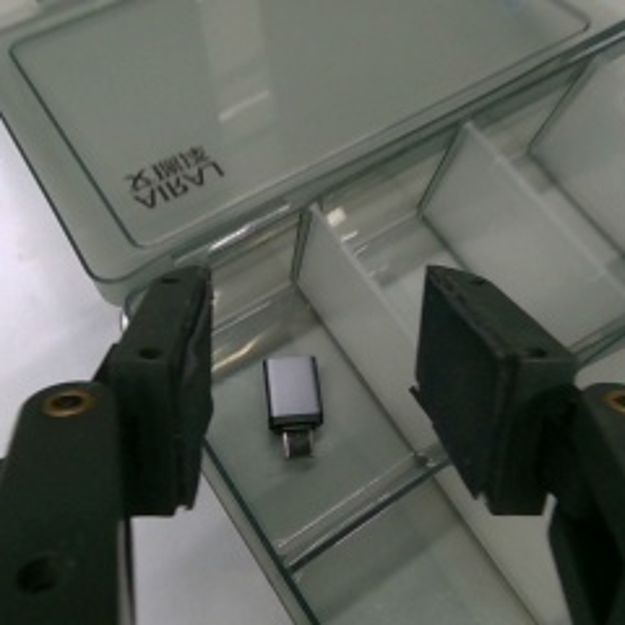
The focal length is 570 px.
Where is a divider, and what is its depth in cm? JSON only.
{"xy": [352, 324], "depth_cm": 14.5}
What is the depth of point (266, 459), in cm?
14.8
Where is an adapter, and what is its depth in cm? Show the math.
Position in the image: (292, 394)
Opposite edges: (289, 355), (299, 456)
Span in the image = sqrt((299 - 289)^2 + (456 - 355)^2) = 101 px
Physical span ≈ 2.6 cm
Distance from the camera = focal length * physical span / span in the image = 570 * 2.6 / 101 = 14.7 cm
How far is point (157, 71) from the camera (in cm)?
19.6
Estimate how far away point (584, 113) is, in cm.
16.7
